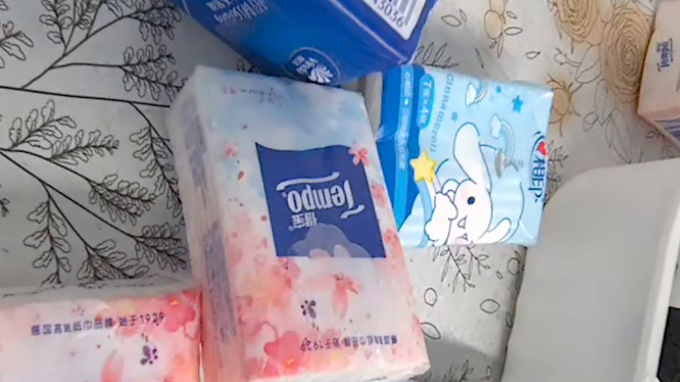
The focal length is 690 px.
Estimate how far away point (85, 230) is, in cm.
17.4
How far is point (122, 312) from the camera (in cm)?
14.9
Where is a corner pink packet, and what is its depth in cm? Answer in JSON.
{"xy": [78, 368], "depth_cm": 14.5}
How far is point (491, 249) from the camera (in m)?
0.26
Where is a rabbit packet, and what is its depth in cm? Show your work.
Pixel: (466, 146)
Opposite edges: (456, 74), (462, 243)
Span in pixels = √((462 - 456)² + (243 - 74)²) = 169 px
True span ≈ 4.8 cm
Distance = focal length · true span / span in pixels = 690 · 4.8 / 169 = 19.6 cm
